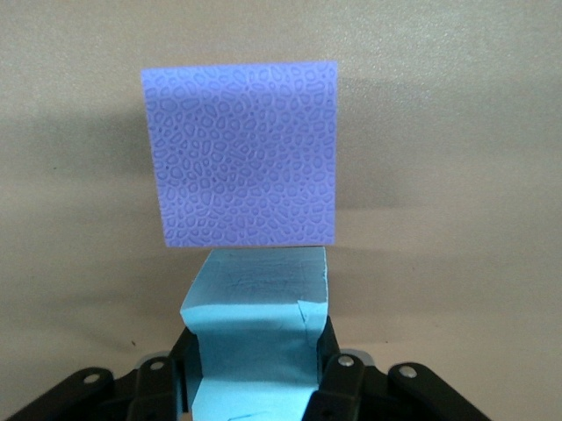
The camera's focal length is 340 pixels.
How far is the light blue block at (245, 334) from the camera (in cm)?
13.6
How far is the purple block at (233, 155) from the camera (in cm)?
10.9
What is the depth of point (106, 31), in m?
0.156
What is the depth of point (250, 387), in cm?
14.2
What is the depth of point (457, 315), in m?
0.197
